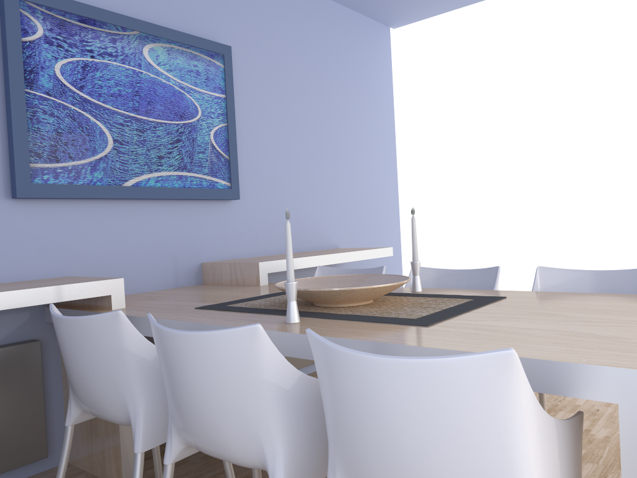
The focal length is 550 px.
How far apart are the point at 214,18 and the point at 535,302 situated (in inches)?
97.3

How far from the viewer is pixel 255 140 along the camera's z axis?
3.48 meters

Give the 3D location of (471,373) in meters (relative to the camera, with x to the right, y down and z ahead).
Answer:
(0.25, 0.22, 0.89)

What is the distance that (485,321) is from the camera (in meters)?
1.52

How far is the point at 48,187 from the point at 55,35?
0.68m

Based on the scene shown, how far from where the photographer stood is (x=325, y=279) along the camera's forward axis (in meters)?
2.24

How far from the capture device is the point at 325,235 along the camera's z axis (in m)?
3.99

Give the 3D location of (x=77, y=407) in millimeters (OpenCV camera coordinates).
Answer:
(-826, 577, 1891)

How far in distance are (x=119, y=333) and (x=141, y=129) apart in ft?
4.75

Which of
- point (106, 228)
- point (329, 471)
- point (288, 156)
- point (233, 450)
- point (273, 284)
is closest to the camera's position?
point (329, 471)

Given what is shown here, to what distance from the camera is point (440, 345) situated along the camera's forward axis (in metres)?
1.25

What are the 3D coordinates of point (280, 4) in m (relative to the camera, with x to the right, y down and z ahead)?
(-0.26, -1.57, 3.69)

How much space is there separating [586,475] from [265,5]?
3.15 metres

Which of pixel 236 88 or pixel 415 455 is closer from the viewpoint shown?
pixel 415 455

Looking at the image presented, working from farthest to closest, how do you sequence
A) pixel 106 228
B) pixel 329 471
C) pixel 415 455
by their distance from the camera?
pixel 106 228
pixel 329 471
pixel 415 455

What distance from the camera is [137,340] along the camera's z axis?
164cm

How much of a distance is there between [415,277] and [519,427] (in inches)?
53.3

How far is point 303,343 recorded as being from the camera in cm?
148

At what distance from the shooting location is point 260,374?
4.15 feet

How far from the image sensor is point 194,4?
313 cm

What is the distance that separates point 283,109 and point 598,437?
260 cm

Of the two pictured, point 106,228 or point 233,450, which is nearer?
point 233,450

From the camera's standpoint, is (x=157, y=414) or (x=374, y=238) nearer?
(x=157, y=414)
